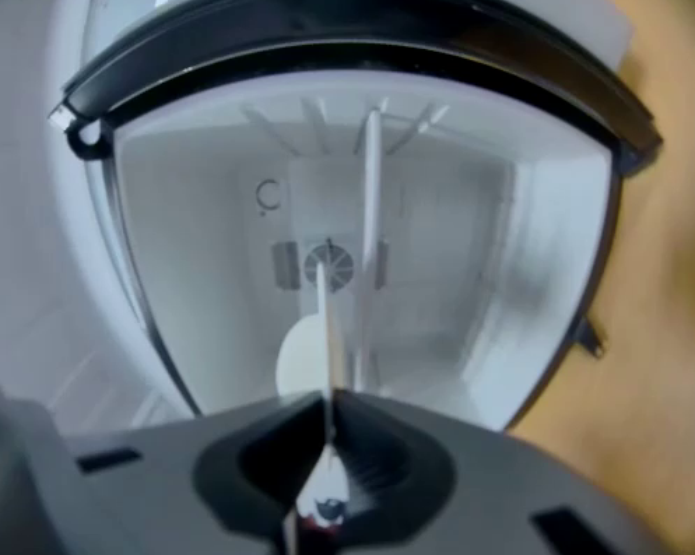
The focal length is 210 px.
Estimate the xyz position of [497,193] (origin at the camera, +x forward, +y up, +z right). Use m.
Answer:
(0.265, 0.122, 0.217)

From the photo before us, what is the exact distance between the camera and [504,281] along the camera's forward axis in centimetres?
26.4

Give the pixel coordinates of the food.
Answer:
(294, 358)

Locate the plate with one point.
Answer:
(325, 322)

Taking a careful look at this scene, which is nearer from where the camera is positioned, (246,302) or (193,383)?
(193,383)

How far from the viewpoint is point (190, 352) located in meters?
0.182

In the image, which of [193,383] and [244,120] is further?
[193,383]

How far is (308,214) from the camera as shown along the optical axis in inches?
12.38

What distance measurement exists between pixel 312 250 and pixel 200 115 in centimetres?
24.6

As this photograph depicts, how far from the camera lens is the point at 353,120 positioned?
14.0cm

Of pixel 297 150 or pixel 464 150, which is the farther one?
pixel 297 150

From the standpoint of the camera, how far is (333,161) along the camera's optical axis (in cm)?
28.6

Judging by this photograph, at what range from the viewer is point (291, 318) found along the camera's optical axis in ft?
1.255

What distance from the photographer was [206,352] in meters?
0.208

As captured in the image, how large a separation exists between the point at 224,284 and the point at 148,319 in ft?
0.386

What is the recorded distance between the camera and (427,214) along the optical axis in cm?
31.6

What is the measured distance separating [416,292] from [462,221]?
0.465ft

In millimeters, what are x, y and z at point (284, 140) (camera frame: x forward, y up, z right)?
(180, 134, -58)

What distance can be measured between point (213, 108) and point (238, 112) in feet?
0.053
